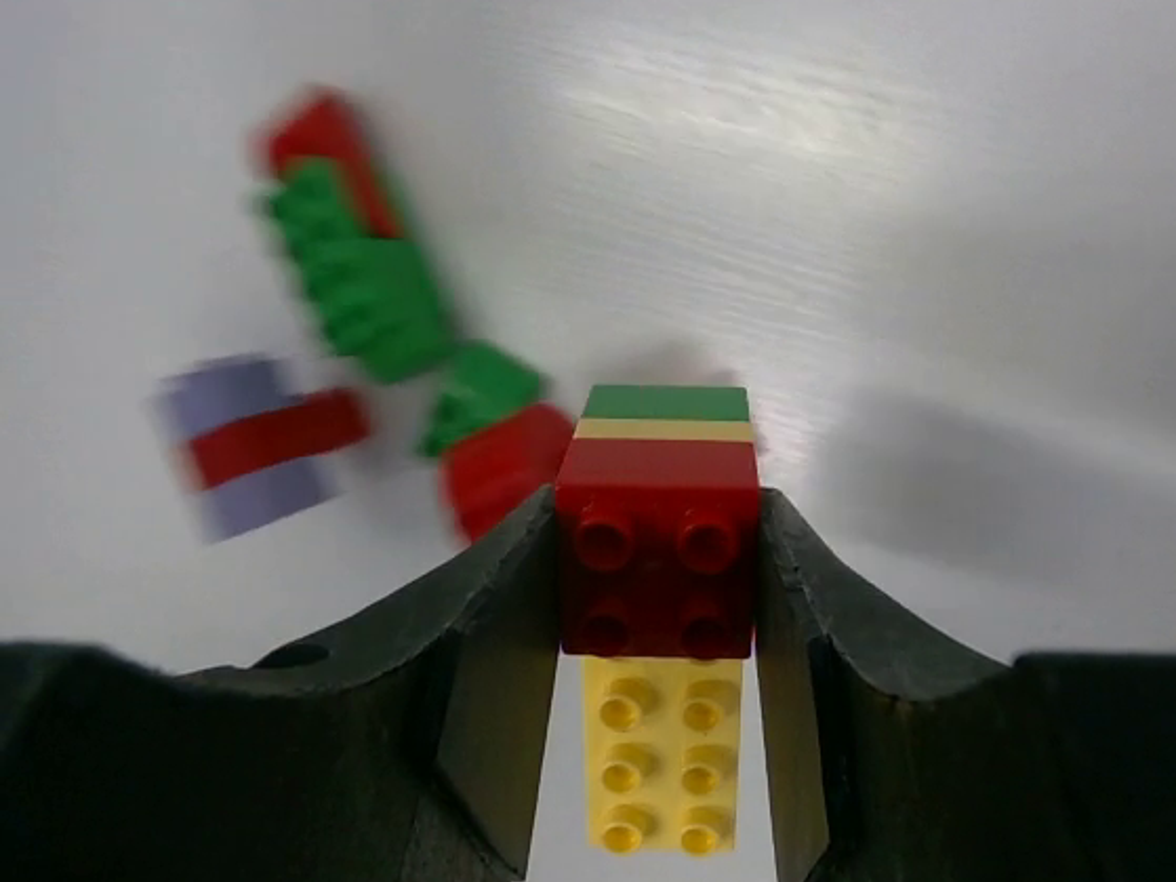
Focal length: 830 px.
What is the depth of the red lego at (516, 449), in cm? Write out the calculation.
True size ≈ 4.3 cm
Endpoints: (447, 507), (561, 413)
Size in pixels = √((561 − 447)² + (507 − 413)²) = 148 px
Distance = focal length × true size ÷ size in pixels = 830 × 4.3 ÷ 148 = 24.1 cm
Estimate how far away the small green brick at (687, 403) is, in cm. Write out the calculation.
True size ≈ 3.2 cm
Endpoints: (588, 403), (747, 403)
Size in pixels = 747 − 588 = 159 px
Distance = focal length × true size ÷ size in pixels = 830 × 3.2 ÷ 159 = 16.7 cm
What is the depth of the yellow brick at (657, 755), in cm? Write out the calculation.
True size ≈ 2.9 cm
Endpoints: (585, 755), (737, 755)
Size in pixels = 737 − 585 = 152 px
Distance = focal length × true size ÷ size in pixels = 830 × 2.9 ÷ 152 = 15.8 cm
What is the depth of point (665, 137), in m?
0.27
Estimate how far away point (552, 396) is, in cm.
30.7
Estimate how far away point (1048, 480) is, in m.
0.25
